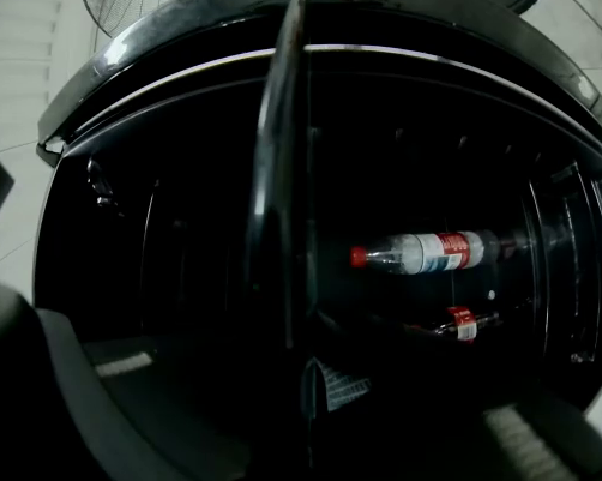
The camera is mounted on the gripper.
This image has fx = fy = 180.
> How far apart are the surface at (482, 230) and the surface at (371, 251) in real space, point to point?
22.1 cm
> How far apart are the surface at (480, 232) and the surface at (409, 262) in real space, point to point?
15.8 cm
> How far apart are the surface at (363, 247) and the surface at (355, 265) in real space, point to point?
3.1 cm
